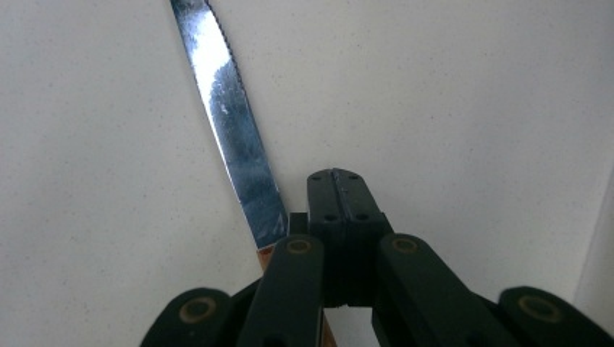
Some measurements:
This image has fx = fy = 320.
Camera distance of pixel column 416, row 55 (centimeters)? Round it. around 13 centimeters
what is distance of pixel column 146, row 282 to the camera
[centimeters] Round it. around 11 centimeters
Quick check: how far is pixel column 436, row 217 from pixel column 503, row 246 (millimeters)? around 31 millimeters
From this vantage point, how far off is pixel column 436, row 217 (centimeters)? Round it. around 12 centimeters
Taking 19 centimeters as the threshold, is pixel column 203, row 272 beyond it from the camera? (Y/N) N
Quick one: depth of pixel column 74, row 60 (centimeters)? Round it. around 11 centimeters
